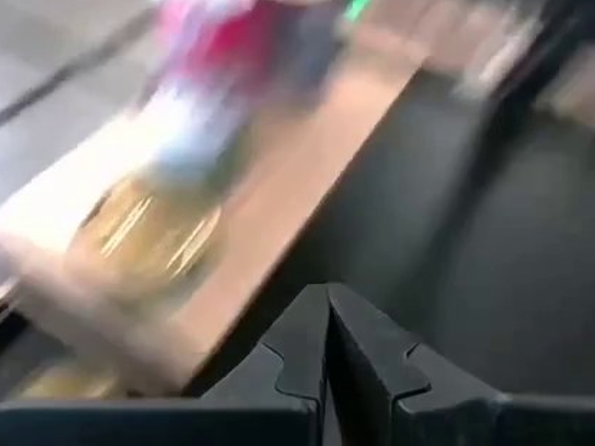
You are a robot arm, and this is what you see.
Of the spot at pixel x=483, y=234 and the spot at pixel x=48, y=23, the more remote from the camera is the spot at pixel x=48, y=23.
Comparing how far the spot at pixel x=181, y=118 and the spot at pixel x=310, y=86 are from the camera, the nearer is the spot at pixel x=181, y=118.
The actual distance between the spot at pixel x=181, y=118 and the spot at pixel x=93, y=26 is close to 90.8 in.
